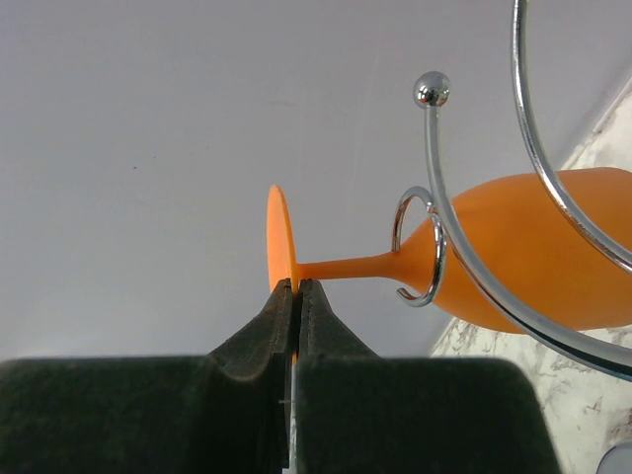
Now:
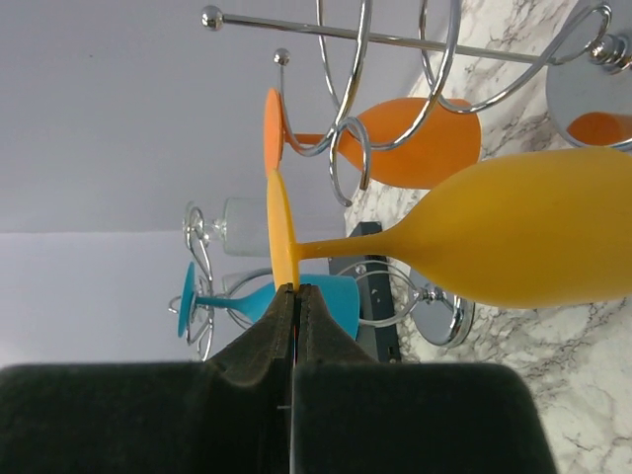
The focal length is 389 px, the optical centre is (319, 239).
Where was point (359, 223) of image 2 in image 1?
hidden
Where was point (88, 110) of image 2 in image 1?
[130, 229]
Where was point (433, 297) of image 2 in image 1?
out of view
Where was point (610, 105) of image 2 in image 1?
out of view
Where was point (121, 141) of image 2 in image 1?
[168, 265]
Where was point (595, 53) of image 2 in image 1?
out of view
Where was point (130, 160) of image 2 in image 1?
[177, 286]
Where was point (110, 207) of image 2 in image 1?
[153, 338]
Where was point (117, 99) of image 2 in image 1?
[163, 216]
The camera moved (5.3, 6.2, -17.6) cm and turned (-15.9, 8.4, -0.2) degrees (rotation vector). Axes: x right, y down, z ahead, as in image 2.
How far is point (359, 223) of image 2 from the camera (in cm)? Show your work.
In image 1: hidden, so can't triangulate
Estimated depth ≈ 77.4 cm
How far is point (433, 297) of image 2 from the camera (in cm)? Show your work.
In image 1: out of view, so can't triangulate
Estimated depth ≈ 54.2 cm
